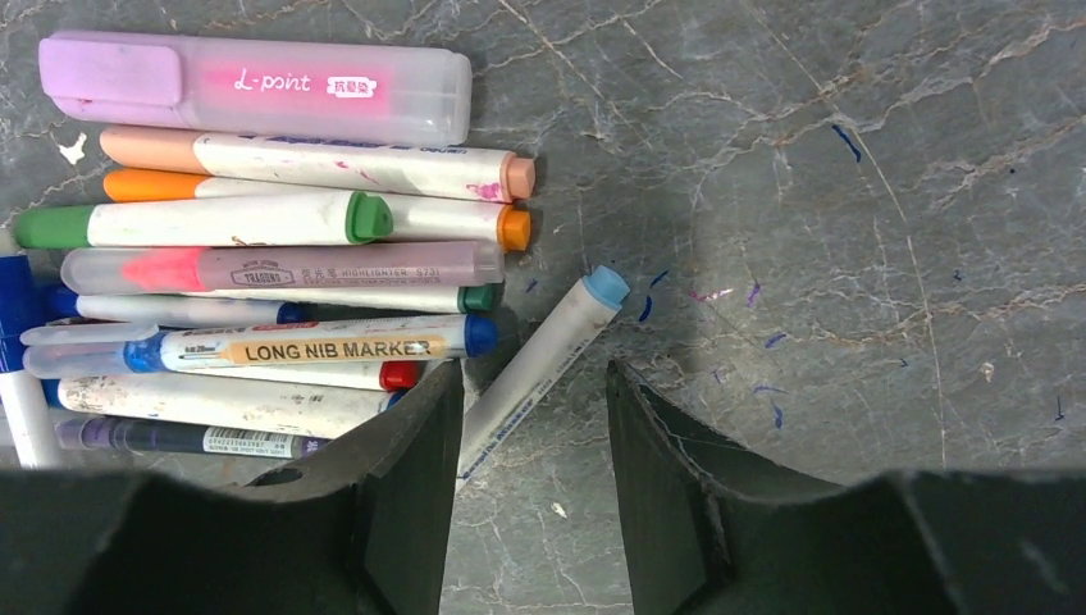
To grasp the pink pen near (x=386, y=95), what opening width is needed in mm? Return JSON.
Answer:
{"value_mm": 22}
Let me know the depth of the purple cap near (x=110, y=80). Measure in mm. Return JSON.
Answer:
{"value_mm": 142}
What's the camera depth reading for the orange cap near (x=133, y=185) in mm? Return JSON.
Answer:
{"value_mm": 154}
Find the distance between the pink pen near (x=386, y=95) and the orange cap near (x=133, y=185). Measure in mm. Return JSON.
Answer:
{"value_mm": 81}
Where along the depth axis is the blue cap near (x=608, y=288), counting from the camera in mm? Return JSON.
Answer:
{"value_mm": 139}
